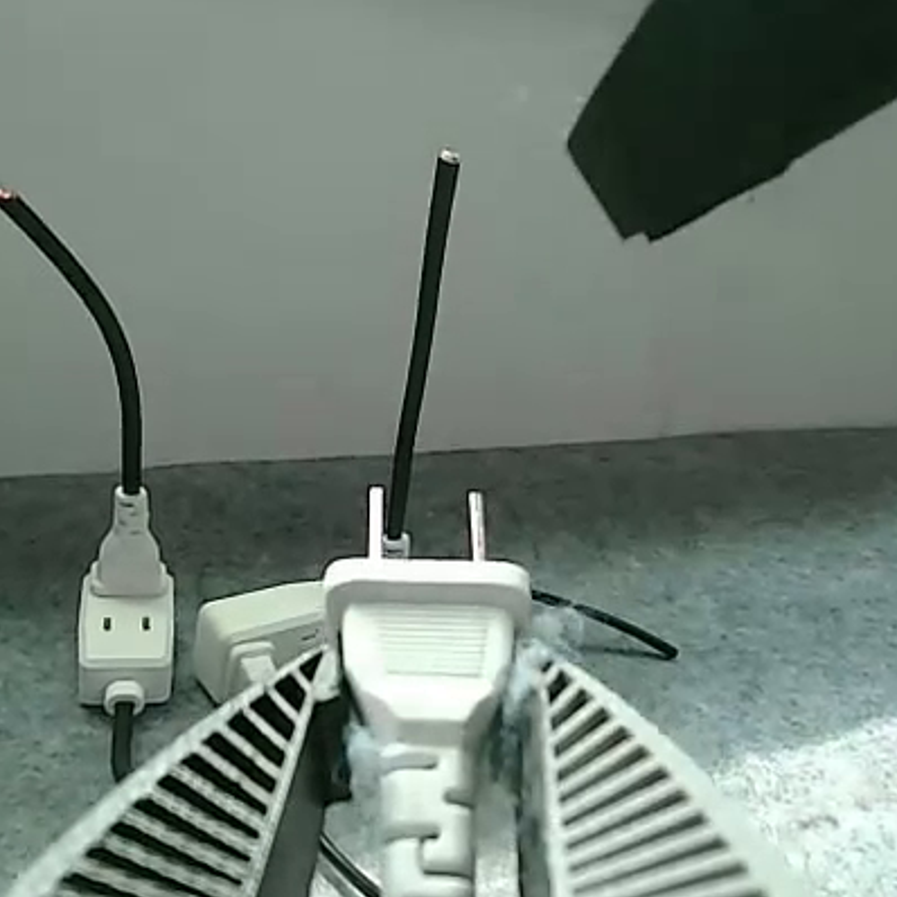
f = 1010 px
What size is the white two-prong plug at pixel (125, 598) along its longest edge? close to 2.4 inches
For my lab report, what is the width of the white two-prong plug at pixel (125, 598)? About 1.1 inches across.
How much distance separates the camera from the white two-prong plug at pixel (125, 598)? Roughly 13.0 inches from the viewpoint.
